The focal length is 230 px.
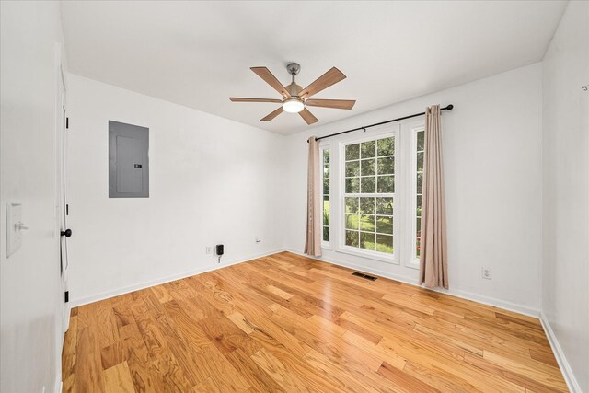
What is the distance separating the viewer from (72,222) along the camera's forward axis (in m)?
2.46

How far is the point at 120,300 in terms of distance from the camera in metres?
2.61

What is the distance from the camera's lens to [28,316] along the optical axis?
28.8 inches

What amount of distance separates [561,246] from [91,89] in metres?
4.74

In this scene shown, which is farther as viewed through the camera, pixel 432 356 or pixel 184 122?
pixel 184 122

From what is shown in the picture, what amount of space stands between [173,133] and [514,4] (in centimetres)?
373

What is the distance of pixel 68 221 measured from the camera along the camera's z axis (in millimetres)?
2430

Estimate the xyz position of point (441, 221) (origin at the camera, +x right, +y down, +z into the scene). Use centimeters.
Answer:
(180, 30, 277)

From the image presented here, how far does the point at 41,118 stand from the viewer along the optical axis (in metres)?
0.99

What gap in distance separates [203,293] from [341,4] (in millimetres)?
3196

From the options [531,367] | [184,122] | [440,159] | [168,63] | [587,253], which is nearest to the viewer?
[587,253]

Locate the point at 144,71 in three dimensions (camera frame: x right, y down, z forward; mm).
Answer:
(-1627, -1353, 2439)

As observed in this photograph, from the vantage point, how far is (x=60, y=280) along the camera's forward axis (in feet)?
5.71

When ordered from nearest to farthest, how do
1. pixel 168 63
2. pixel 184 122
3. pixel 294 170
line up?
pixel 168 63, pixel 184 122, pixel 294 170

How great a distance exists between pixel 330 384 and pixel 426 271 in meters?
1.98

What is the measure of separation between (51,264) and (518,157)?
3.97 meters

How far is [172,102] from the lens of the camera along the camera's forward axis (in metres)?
3.22

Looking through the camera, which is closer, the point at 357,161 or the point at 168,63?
the point at 168,63

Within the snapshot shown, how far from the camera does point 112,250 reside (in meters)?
2.73

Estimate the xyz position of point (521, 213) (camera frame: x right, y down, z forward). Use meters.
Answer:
(2.37, 0.18, 2.36)

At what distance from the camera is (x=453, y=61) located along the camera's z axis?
227 centimetres

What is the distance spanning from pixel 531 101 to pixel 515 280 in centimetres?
186

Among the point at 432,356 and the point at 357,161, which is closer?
the point at 432,356
